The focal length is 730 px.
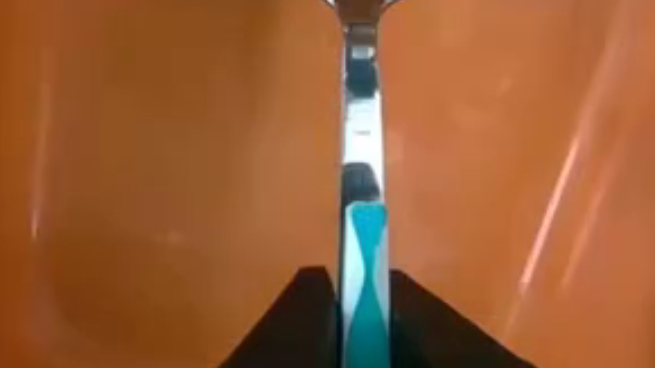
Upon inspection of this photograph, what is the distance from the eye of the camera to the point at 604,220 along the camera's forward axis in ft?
0.541

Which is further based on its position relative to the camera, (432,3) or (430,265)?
(430,265)

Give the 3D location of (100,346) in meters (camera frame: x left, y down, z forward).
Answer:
(0.053, 0.038, 0.169)

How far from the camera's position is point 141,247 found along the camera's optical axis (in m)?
0.163

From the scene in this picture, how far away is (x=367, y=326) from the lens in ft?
0.277

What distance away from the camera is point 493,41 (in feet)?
0.487

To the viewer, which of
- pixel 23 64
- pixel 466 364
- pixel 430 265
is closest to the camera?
pixel 466 364

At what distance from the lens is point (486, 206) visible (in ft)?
0.529

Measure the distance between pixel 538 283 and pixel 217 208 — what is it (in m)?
0.074

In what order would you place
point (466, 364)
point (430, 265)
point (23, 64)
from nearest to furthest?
1. point (466, 364)
2. point (23, 64)
3. point (430, 265)

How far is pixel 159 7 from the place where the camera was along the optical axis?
144mm

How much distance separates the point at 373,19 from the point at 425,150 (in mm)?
62

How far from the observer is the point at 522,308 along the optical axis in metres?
0.169

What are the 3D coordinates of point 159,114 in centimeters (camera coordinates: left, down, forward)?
(3.6, -1.5, 15.2)

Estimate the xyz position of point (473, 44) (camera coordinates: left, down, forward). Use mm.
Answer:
(-29, -28, 149)

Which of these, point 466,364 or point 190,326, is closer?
point 466,364

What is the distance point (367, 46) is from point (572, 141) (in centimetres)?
7.5

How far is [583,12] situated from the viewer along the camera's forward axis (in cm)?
14.7

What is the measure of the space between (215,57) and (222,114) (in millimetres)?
12

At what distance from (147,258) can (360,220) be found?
0.288 feet

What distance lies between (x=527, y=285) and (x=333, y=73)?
0.065 meters

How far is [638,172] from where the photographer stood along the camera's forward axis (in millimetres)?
161
